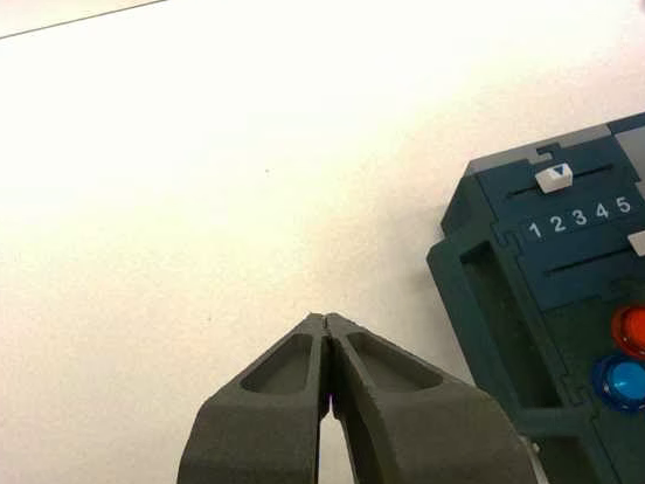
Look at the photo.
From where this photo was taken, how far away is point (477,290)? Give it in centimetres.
I'd say 32.6 centimetres.
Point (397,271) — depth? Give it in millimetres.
Point (397,271) sits about 411 millimetres away.
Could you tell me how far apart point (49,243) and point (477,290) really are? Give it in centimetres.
I get 35.0 centimetres.
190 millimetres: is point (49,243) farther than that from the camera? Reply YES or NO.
YES
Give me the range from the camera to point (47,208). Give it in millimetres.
That's 438 millimetres.
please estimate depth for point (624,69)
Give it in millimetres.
About 480 millimetres.
